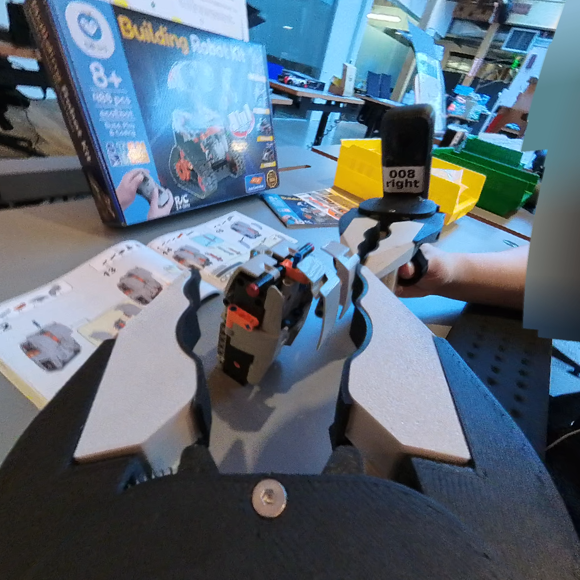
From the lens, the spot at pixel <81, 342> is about 238 millimetres away.
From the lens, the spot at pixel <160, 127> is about 368 millimetres away.
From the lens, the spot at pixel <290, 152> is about 908 millimetres away.
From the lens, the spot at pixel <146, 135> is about 356 millimetres away.
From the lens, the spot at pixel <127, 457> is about 59 millimetres away.
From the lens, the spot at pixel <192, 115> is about 402 millimetres away.
